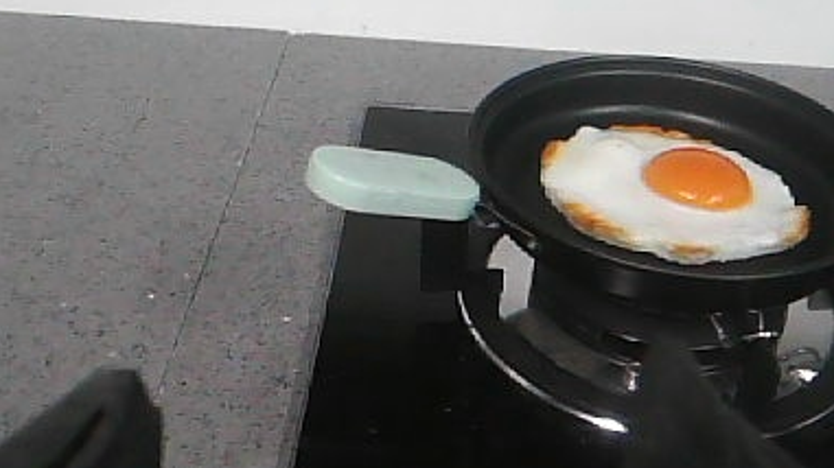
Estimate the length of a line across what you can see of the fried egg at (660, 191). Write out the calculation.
Physical size ≈ 10.8 cm
Edge pixels: (541, 157), (806, 233)
Size in pixels = √((806 − 541)² + (233 − 157)²) = 276 px
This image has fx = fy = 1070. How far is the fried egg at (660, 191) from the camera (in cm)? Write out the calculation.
Distance = focal length × physical size ÷ size in pixels = 1070 × 10.8 ÷ 276 = 41.9 cm
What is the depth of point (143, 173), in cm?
56.7
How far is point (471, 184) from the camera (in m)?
0.379
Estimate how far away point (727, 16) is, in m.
0.694
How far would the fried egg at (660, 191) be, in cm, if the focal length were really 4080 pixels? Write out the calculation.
Distance = focal length × physical size ÷ size in pixels = 4080 × 10.8 ÷ 276 = 159.7 cm
